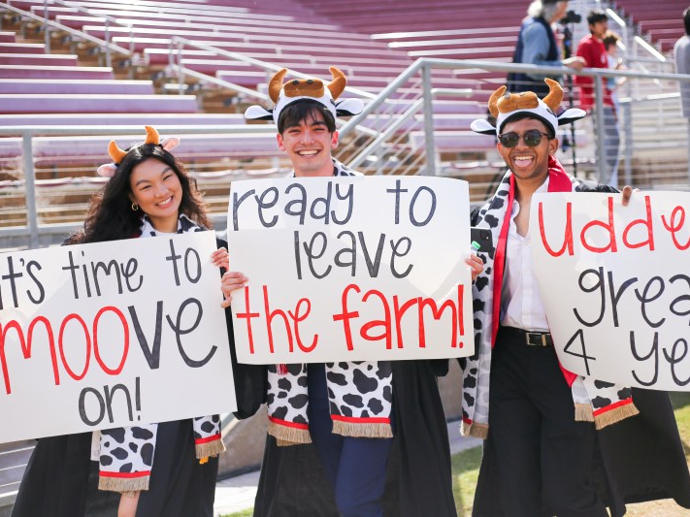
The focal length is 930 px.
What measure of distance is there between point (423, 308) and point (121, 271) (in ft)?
3.55

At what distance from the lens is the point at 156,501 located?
326cm

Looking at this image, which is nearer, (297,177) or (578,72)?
(297,177)

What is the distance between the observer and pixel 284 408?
10.9 ft

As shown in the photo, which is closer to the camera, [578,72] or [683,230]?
[683,230]

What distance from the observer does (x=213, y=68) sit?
1213 centimetres

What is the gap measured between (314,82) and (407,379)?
1.11 m

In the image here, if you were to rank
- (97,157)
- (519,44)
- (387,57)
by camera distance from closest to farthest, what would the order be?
(97,157), (519,44), (387,57)

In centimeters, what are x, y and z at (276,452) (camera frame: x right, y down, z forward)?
(-26, 72, 347)

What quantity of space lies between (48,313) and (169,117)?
6063 millimetres

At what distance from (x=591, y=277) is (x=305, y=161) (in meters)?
1.09

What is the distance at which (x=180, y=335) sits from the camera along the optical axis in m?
3.32

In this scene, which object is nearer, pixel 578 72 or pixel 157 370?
pixel 157 370

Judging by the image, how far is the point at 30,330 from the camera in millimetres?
3322

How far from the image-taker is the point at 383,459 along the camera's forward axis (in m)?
3.28

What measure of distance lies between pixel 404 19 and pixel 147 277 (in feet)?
50.6

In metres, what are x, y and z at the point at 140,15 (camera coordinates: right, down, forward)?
(-2.83, -3.37, 12.96)

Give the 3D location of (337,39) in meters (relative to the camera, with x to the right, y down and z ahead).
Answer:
(-0.13, -3.74, 15.93)

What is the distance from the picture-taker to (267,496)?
348cm

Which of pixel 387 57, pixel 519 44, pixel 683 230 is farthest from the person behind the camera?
pixel 387 57

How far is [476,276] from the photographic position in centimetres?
338

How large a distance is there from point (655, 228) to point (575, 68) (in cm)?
436

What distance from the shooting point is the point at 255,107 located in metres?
3.63
